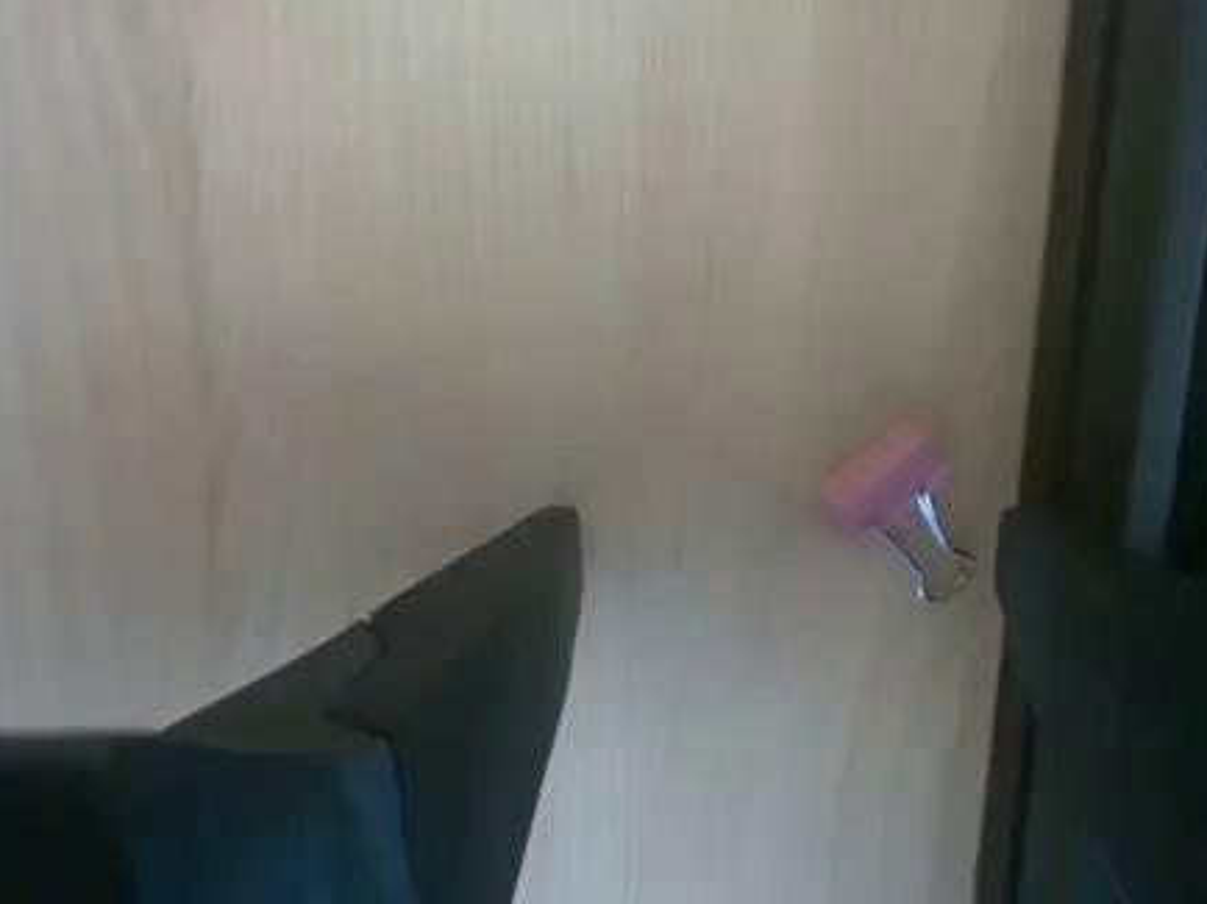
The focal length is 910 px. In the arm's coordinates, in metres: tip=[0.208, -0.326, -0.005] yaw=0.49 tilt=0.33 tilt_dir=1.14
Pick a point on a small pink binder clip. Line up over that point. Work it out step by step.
Small pink binder clip: at (888, 493)
Where the gripper would land: (767, 549)
Gap right in the image ≈ 0.014 m
Gap up in the image ≈ 0.006 m
Image right, in the arm's axes = (cos(yaw), sin(yaw)) = (cos(0.49), sin(0.49)) = (0.882, 0.471)
Image up, in the arm's axes = (-sin(yaw), cos(yaw)) = (-0.471, 0.882)
Move = gap right * image right + gap up * image up = 0.014 * (0.882, 0.471) + 0.006 * (-0.471, 0.882) = (0.010, 0.012) m
Target = tip + move = (0.208, -0.326) + (0.010, 0.012) = (0.218, -0.314) m
Length of the move = sqrt(0.010^2 + 0.012^2) = 0.016 m
Lined up before moving (within 0.02 m)? 0.016 < 0.02, so yes
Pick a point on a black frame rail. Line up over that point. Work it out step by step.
Black frame rail: at (1133, 237)
Where the gripper would land: (767, 549)
Gap right in the image ≈ 0.039 m
Gap up in the image ≈ 0.038 m
Image right, in the arm's axes = (cos(yaw), sin(yaw)) = (cos(0.49), sin(0.49)) = (0.882, 0.471)
Image up, in the arm's axes = (-sin(yaw), cos(yaw)) = (-0.471, 0.882)
Move = gap right * image right + gap up * image up = 0.039 * (0.882, 0.471) + 0.038 * (-0.471, 0.882) = (0.017, 0.052) m
Target = tip + move = (0.208, -0.326) + (0.017, 0.052) = (0.225, -0.274) m
Length of the move = sqrt(0.017^2 + 0.052^2) = 0.055 m
Lined up before moving (within 0.02 m)? 0.055 >= 0.02, so no
